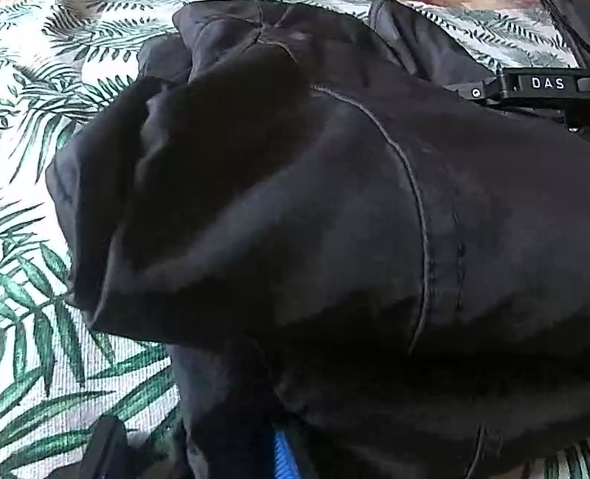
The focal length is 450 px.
The surface at column 479, row 245 lies at a distance from the surface at column 565, row 410 of about seven centimetres.
The z-distance from the camera to the surface at column 484, row 477 is twelve centimetres.
The Euclidean distance from the surface at column 411, row 320 to the surface at column 484, row 477 measures seven centimetres.
distance from the surface at column 88, row 240 to the surface at column 519, row 317 is roughly eleven centimetres
The range from the camera to the surface at column 411, row 320 is ten centimetres.
The camera depth at the surface at column 519, row 317 is eleven centimetres.
The surface at column 212, row 248 has a depth from the camera of ten centimetres.
